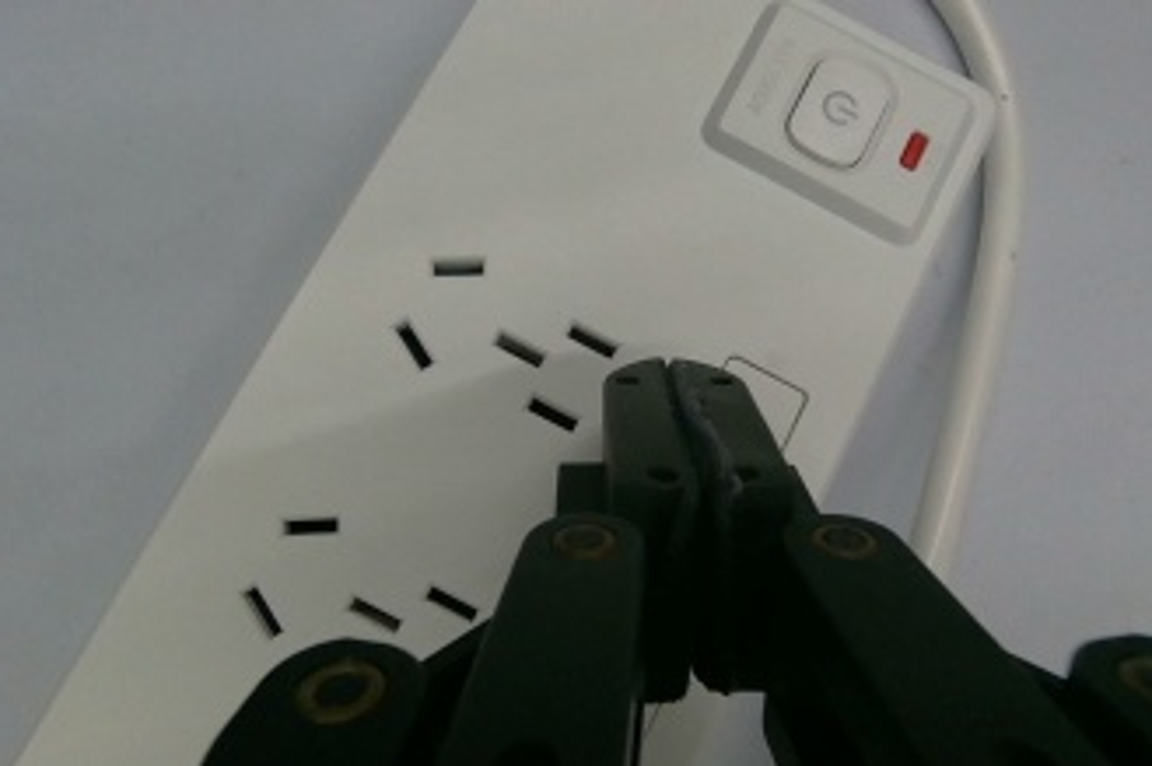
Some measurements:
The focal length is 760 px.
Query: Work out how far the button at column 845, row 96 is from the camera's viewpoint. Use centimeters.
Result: 12.1cm.
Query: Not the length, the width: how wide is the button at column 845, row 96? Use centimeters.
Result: 1.3cm.
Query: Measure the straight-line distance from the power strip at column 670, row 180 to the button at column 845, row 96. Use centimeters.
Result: 3.1cm.
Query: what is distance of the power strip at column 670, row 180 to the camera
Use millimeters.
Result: 119mm.
